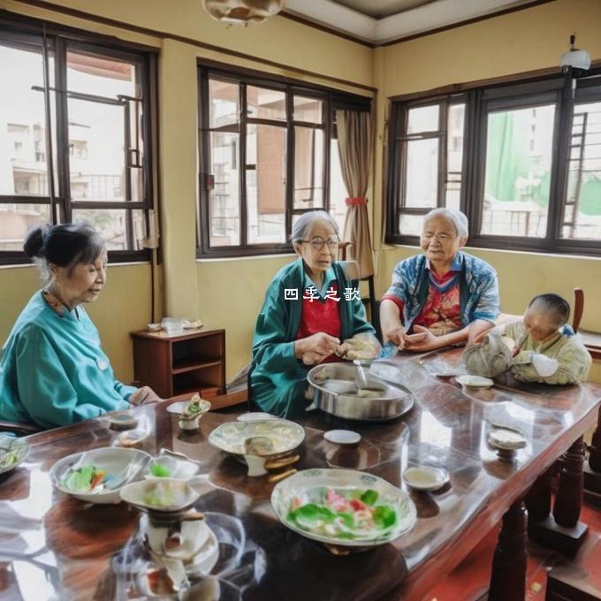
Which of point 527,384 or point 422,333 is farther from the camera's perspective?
point 422,333

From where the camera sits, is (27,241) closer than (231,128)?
Yes

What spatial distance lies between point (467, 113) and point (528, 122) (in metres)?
0.50

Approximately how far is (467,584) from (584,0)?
12.3 feet

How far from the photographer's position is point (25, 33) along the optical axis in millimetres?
3049

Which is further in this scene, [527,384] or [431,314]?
[431,314]

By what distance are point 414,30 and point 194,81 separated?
207 cm

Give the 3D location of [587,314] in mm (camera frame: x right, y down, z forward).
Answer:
(2030, 97, 3807)

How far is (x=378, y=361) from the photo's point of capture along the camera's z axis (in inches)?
87.6

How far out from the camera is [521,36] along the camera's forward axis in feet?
13.1

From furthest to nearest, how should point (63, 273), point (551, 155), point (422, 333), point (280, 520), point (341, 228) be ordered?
point (341, 228), point (551, 155), point (422, 333), point (63, 273), point (280, 520)

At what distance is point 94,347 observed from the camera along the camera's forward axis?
199cm

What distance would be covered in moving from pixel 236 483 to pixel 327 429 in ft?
1.30

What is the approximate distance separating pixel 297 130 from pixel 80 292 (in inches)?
119

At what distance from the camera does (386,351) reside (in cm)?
266

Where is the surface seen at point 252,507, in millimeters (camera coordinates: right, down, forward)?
(-101, 436, 1132)

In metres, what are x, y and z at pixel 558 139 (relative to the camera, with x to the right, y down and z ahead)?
(1.89, -1.18, 3.95)

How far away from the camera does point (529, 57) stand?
397cm

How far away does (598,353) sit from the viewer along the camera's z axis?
10.8 feet

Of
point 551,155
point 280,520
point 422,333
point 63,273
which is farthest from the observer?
point 551,155

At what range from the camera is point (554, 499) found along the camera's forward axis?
2.52m

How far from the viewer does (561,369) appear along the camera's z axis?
1.97 meters

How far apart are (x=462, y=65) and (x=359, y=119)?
3.29 ft
